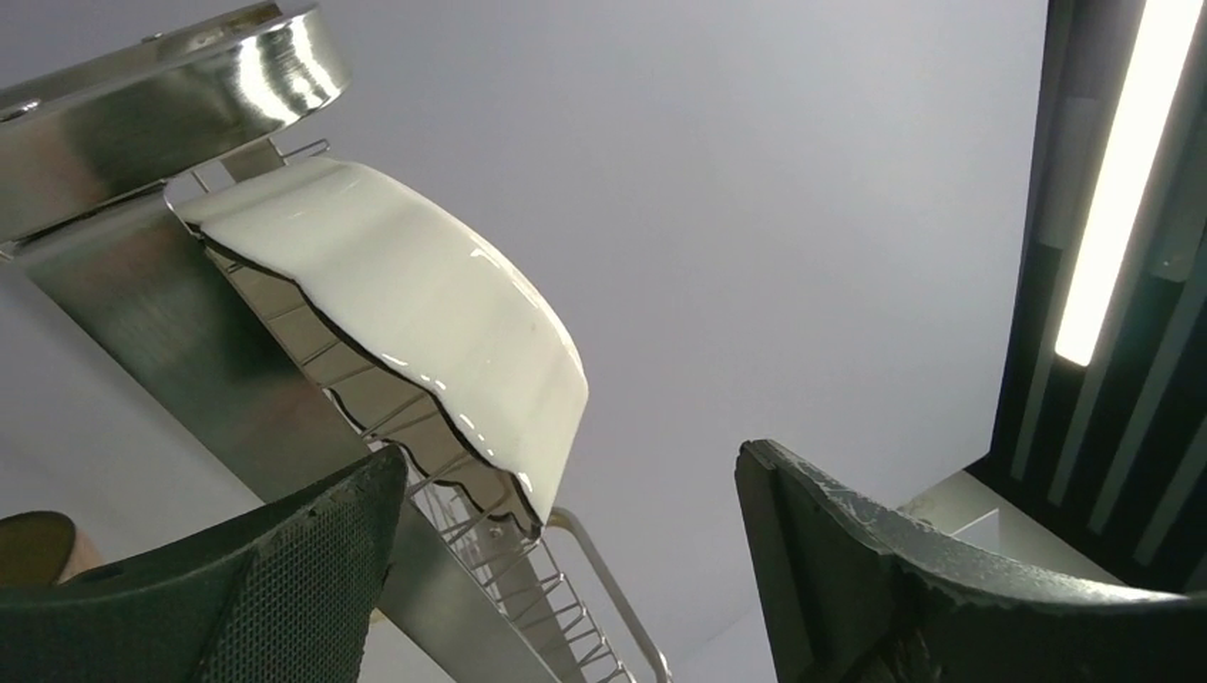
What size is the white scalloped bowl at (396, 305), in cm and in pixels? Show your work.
Real size ≈ 11.1 cm
Opposite edges: (274, 171), (558, 481)
Size in the image = √((558 - 274)² + (481 - 171)²) = 420 px
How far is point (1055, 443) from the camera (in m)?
2.23
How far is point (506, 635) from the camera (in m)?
0.24
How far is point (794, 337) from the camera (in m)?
0.81
